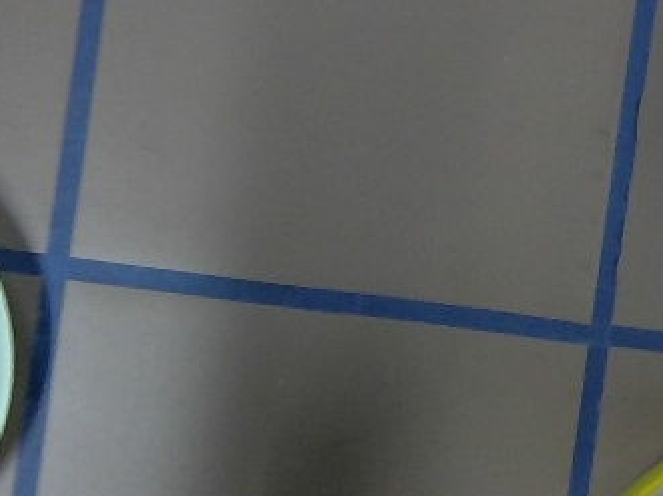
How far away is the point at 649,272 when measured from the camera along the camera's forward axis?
0.424 m

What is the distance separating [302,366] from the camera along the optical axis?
41.9 cm

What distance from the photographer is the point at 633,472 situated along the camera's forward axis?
0.426 metres

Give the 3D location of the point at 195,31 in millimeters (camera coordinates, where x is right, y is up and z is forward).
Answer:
(-60, 96, 413)

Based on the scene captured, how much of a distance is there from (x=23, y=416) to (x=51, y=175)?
0.105 meters

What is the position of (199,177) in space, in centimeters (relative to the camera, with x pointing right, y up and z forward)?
(-5.8, 3.1, 41.5)

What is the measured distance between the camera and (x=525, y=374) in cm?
42.3

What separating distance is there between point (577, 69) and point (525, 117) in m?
0.033

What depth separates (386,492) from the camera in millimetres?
423

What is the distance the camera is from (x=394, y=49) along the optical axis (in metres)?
0.417

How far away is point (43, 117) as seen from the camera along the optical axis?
1.348 feet

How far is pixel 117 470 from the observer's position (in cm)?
41.8

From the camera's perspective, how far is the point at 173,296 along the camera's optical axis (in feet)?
1.364

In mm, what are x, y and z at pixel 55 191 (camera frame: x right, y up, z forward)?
(-119, 25, 412)

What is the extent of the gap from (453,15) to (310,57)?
68mm

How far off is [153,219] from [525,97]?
176 mm

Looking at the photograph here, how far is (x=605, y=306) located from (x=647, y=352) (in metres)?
0.030

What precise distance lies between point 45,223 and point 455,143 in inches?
7.22
